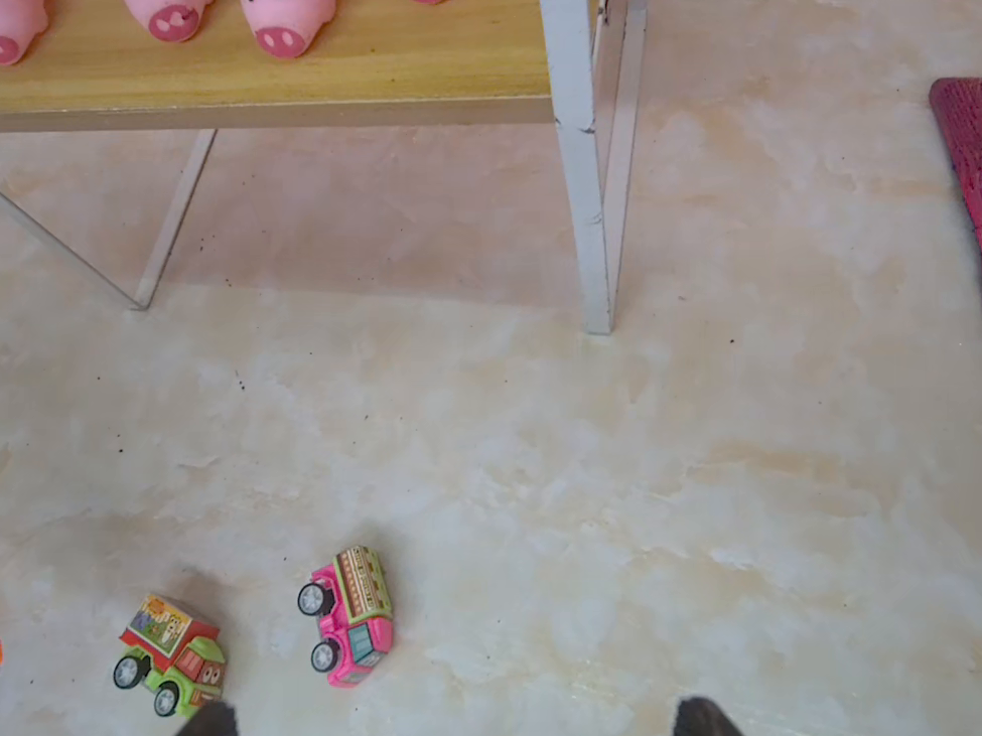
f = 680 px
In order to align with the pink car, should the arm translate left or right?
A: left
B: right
A
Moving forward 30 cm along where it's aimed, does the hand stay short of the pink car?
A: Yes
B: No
B
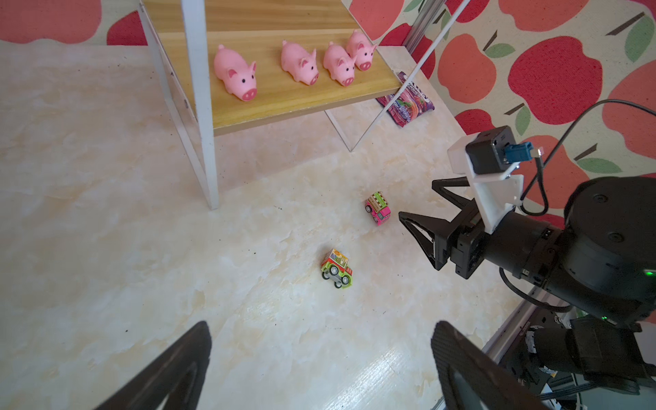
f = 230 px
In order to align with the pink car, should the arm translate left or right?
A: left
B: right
B
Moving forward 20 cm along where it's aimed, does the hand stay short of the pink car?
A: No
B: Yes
B
